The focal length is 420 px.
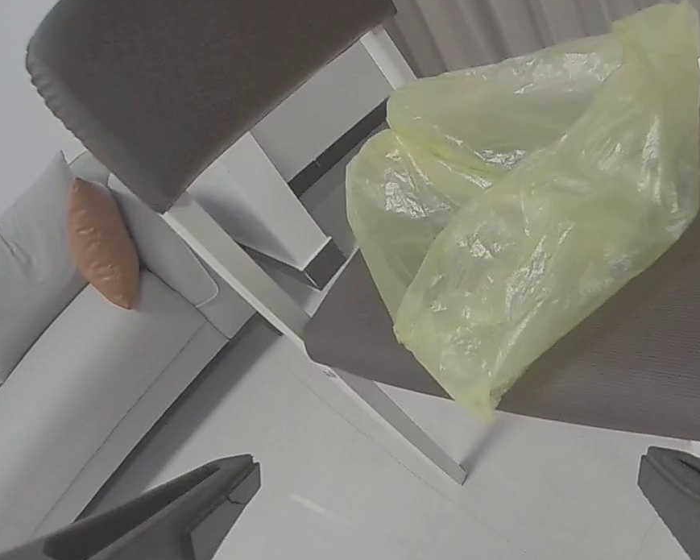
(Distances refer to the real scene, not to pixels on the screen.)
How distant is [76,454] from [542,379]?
46.13 inches

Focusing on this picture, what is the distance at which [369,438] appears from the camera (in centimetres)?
81.6

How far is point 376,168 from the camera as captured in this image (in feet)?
1.154

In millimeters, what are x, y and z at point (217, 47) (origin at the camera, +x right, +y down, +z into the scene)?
(-119, -194, 325)

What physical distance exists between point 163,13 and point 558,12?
1524 millimetres

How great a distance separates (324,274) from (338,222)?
327mm

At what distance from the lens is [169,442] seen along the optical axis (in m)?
1.206

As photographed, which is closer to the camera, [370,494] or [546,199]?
[546,199]

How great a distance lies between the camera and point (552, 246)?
196 mm

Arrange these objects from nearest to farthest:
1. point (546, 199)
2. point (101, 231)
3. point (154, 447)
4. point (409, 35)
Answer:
point (546, 199) → point (101, 231) → point (154, 447) → point (409, 35)

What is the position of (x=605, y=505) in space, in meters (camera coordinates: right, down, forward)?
(0.344, 0.329, 0.477)

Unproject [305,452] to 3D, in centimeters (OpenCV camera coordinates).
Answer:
(-10.4, 37.2, 88.4)

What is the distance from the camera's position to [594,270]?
194 millimetres

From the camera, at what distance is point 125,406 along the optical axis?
1.025 meters

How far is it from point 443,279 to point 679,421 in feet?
0.497

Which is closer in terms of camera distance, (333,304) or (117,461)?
(333,304)

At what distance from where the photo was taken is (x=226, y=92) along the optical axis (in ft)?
1.088

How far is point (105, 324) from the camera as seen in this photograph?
96.2 centimetres

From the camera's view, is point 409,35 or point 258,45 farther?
point 409,35

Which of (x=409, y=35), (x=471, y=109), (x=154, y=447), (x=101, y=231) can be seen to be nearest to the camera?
(x=471, y=109)

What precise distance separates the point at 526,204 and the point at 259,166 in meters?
1.017

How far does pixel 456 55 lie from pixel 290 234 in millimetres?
1230

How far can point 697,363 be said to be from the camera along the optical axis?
16.1 centimetres
